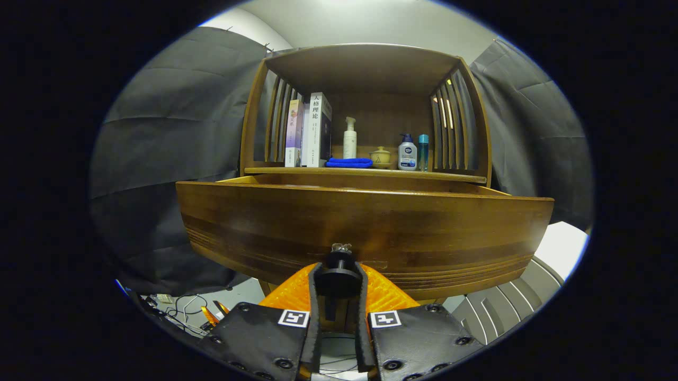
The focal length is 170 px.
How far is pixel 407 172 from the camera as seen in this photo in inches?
12.02

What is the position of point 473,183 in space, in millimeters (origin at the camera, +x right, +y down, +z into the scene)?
(269, -33, 286)

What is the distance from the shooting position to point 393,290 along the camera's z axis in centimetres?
9.2

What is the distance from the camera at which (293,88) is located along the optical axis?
1.670 feet

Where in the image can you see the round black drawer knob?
[339, 264]

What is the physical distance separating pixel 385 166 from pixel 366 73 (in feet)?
1.24

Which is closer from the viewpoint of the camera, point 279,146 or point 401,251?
point 401,251

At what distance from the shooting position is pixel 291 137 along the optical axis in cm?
45.7

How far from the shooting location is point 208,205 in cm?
17.0

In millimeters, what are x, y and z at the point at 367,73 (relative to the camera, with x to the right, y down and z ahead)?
(79, -470, 428)

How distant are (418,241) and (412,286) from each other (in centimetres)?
6.5

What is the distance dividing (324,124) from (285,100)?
18.0 cm

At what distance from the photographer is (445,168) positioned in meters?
0.50

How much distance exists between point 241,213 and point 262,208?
1.26 inches

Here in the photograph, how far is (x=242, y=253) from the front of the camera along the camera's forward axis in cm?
17.5

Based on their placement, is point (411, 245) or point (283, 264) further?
point (283, 264)

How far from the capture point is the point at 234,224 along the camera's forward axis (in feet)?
0.55

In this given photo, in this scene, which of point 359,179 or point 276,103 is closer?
point 359,179
